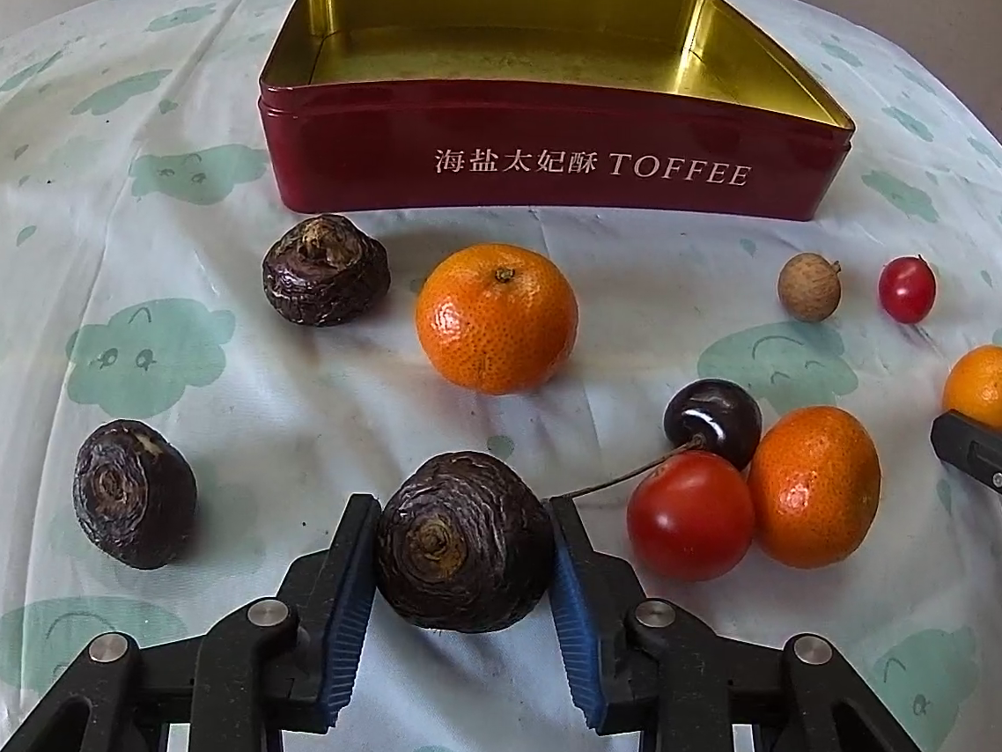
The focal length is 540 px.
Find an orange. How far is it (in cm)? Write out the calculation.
Position in the image: (497, 312)
Opposite edges: (417, 305), (575, 332)
Apparent size = sqrt((575 - 417)^2 + (332 - 305)^2) = 160 px
Physical size: about 4.1 cm
Depth = focal length * physical size / apparent size = 540 * 4.1 / 160 = 13.8 cm
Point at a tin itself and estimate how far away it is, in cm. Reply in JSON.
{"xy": [414, 81], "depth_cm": 14.7}
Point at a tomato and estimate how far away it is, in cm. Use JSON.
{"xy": [688, 514], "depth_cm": 10.8}
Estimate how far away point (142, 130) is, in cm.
22.2
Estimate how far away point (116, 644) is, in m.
0.06
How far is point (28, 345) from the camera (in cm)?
15.4
